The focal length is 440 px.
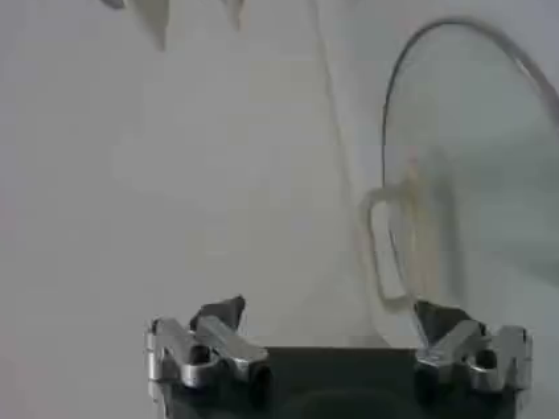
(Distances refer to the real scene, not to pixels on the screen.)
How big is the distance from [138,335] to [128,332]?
0.045ft

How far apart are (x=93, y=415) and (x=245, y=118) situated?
0.49 meters

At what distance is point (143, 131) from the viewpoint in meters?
0.62

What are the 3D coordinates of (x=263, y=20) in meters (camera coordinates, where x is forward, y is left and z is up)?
(0.615, 0.022, 0.269)

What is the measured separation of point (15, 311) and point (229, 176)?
0.36 meters

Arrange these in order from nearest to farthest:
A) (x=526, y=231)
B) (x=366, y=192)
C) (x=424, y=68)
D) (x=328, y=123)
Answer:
(x=526, y=231), (x=424, y=68), (x=366, y=192), (x=328, y=123)

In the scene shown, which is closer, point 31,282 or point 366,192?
point 366,192

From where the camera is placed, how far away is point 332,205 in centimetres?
64.5

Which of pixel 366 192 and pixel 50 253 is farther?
pixel 50 253

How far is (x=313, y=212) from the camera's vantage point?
64.6 centimetres

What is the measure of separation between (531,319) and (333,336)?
17.19 inches

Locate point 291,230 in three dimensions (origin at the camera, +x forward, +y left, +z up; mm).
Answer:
(647, -19, -31)

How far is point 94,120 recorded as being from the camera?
0.62m

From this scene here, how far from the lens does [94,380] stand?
26.00 inches

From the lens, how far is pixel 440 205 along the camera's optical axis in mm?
344

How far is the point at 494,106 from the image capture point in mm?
239

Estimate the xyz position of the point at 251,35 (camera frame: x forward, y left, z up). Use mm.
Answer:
(617, 38, 248)

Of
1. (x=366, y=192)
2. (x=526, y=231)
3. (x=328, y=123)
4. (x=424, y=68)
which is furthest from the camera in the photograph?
(x=328, y=123)

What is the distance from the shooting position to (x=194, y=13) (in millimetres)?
610

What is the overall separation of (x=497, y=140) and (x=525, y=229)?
53 mm

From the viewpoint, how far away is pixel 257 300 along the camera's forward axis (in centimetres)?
65.5

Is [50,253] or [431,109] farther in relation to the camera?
[50,253]

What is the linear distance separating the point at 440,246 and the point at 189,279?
39.7 cm
